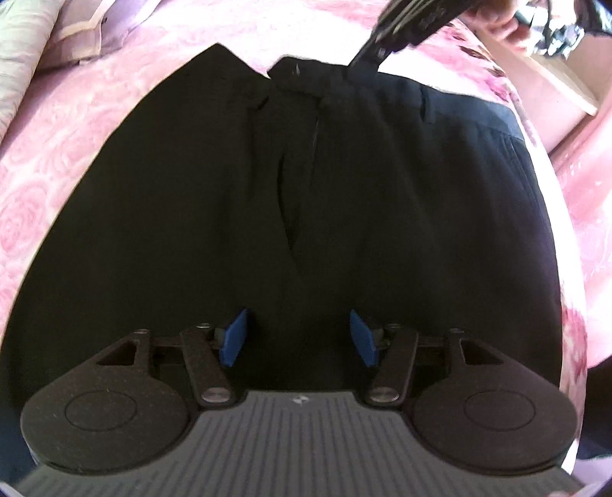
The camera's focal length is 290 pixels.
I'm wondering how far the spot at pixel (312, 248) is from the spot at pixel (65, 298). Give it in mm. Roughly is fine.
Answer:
171 mm
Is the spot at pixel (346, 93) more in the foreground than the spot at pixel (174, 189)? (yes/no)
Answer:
no
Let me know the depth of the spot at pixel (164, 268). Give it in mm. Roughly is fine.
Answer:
154 mm
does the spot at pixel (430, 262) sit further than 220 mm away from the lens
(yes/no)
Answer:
no
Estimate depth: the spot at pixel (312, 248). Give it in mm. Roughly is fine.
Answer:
159 mm
